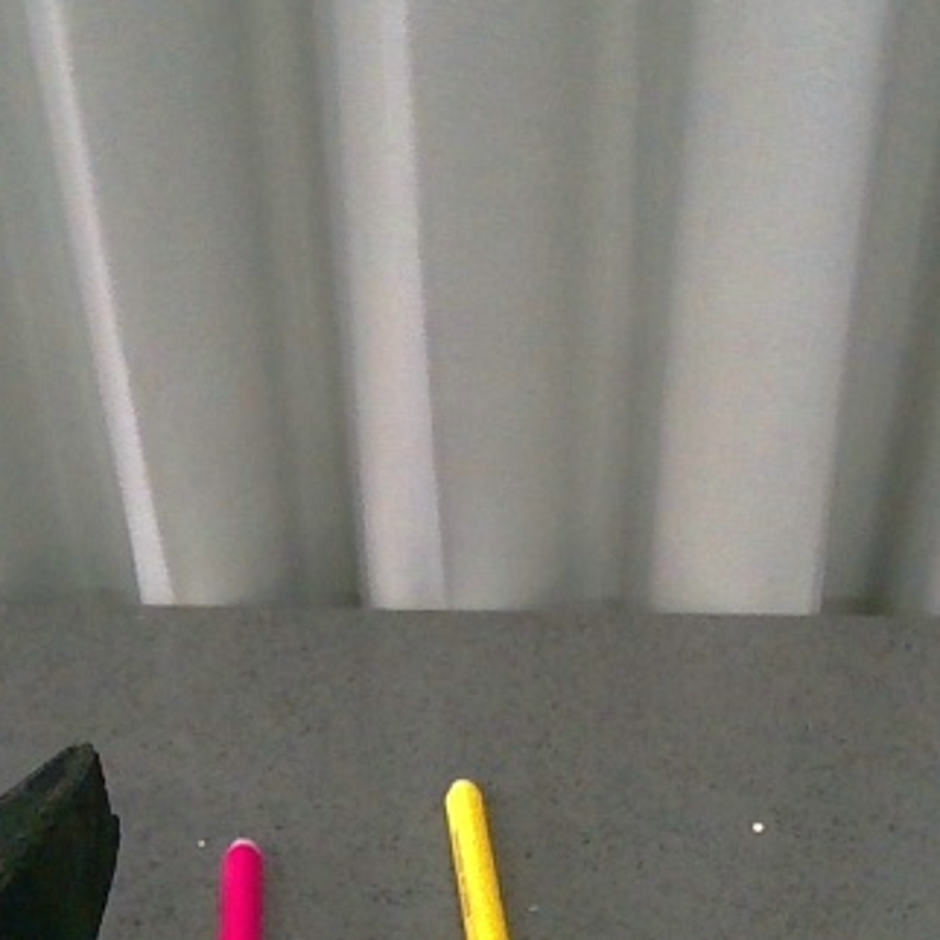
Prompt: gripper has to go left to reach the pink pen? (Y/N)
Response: Y

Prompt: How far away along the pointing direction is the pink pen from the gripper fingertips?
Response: Something like 9.8 inches.

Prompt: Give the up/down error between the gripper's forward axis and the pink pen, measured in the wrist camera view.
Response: You need 11.2 inches down.

